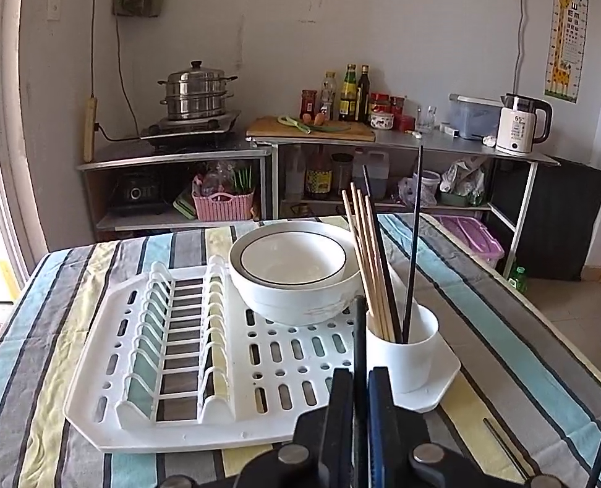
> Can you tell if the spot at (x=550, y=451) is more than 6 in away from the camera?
yes
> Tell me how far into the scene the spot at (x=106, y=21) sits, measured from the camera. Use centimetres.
120.0 cm
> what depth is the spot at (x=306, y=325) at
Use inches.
16.5 in
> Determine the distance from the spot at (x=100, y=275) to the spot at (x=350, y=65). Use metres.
1.366 m
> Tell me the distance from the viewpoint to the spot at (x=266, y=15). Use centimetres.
142.9 cm
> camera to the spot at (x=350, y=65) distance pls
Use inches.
59.1 in
